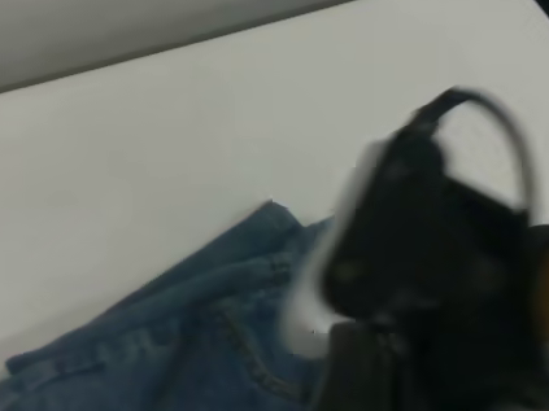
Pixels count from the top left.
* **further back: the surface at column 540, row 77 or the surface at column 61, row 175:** the surface at column 540, row 77
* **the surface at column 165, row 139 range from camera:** 504 mm
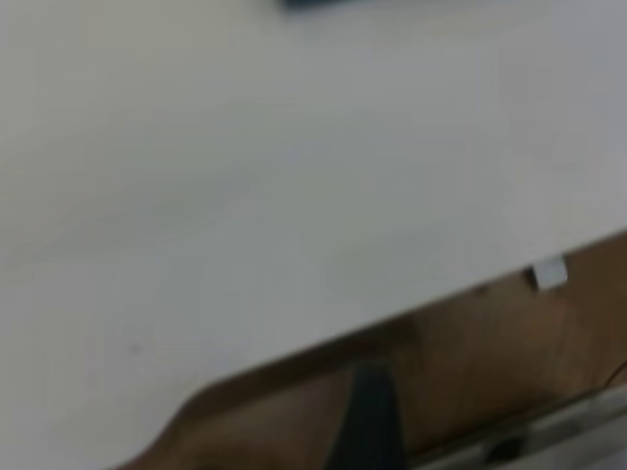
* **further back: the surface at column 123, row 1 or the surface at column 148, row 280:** the surface at column 123, row 1
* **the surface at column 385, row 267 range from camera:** 421 mm
